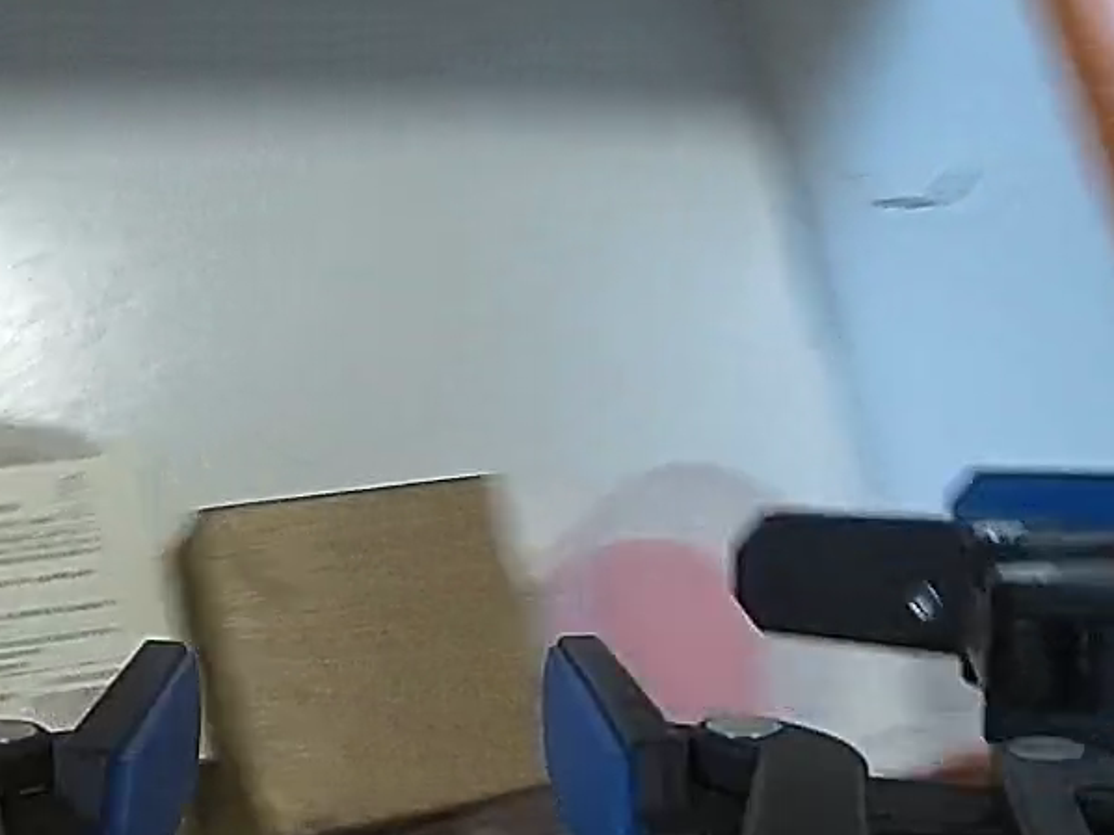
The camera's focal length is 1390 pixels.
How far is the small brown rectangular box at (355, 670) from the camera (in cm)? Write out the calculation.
Actual span ≈ 5.8 cm
Edge pixels: (335, 495), (374, 828)
Span in the image = √((374 - 335)² + (828 - 495)²) = 335 px
Distance = focal length · actual span / span in the image = 1390 · 5.8 / 335 = 24.1 cm
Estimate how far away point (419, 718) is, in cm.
23.0
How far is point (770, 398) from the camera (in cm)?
34.3
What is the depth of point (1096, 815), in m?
0.09
